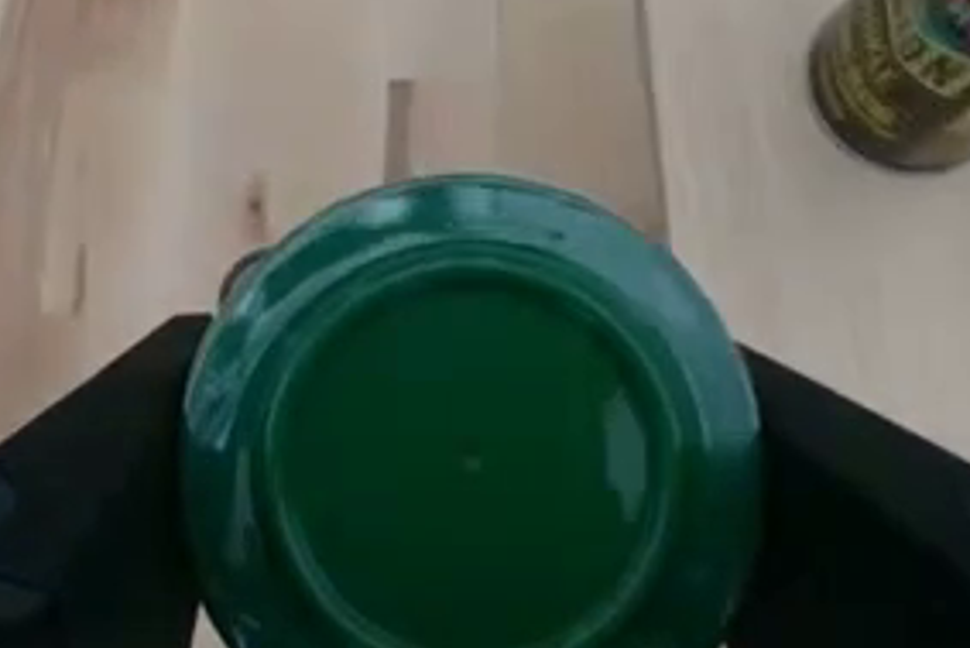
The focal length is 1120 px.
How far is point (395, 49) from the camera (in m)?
0.459
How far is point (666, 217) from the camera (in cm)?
28.2
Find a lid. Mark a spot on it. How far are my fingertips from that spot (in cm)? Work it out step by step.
Where the fingertips would meet: at (456, 373), depth ~ 10.9 cm
Lid: at (471, 468), depth ~ 8.2 cm
Forward = object depth - fingertip depth = 8.2 - 10.9 = -2.7 cm
Right of the fingertips ~ -0.1 cm
Down from the fingertips ~ 0.2 cm
Total distance = sqrt(forward**2 + right**2 + down**2) = sqrt((-2.7)**2 + (-0.1)**2 + 0.2**2) = 2.7 cm
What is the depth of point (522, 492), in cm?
8.2
